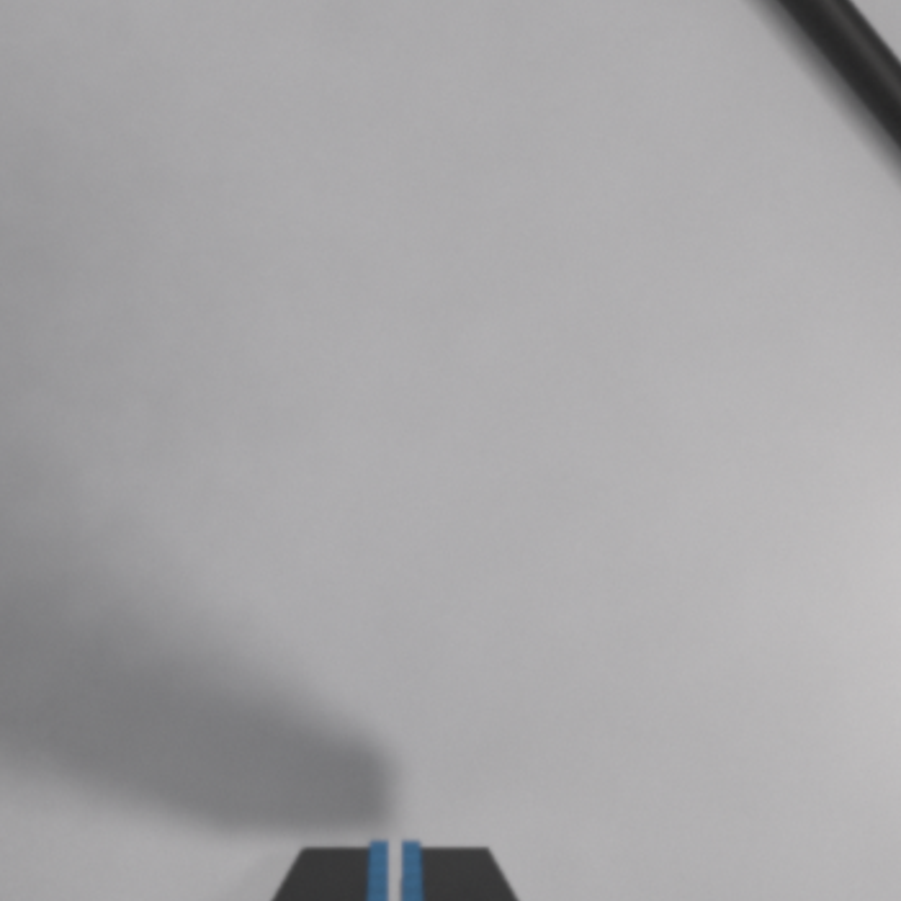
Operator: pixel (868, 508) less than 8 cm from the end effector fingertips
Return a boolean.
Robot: true
